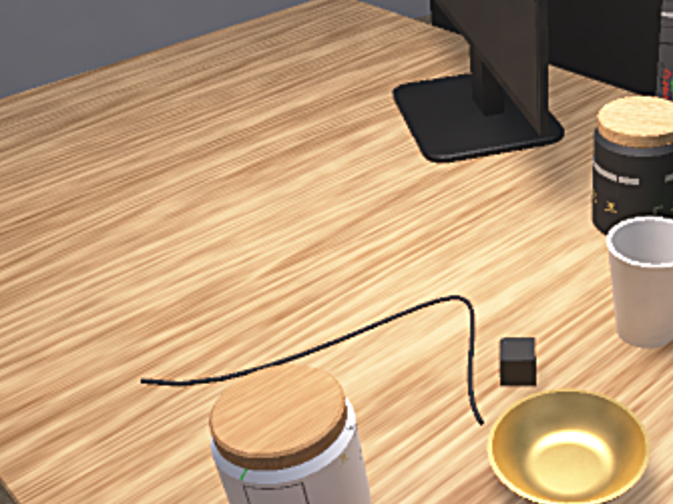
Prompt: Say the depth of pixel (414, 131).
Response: approx. 1045 millimeters

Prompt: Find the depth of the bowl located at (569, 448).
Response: approx. 599 millimeters

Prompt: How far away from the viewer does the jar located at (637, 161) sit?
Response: approx. 752 millimeters

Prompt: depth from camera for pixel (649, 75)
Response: approx. 1310 millimeters

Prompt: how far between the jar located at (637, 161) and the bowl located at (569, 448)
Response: approx. 288 millimeters

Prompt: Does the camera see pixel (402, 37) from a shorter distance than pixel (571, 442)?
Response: no

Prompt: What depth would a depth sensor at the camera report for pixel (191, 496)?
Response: approx. 632 millimeters

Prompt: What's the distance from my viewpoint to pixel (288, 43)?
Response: approx. 1365 millimeters

